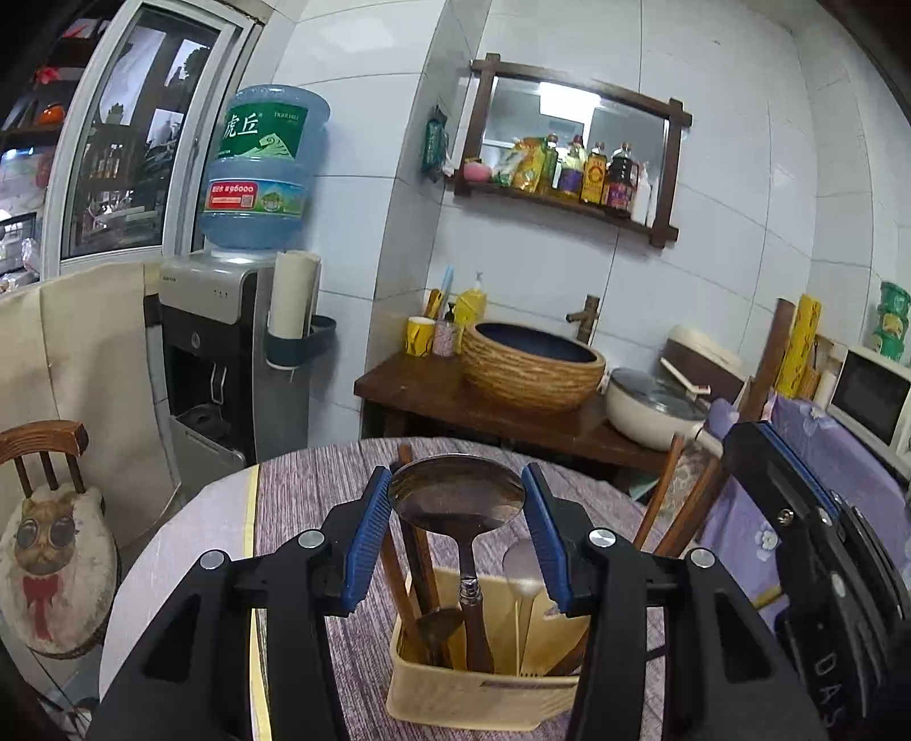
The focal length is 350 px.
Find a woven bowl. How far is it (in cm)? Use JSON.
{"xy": [533, 369], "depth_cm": 73.2}
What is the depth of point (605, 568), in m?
0.066
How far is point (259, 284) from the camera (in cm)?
57.8
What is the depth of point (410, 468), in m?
0.109
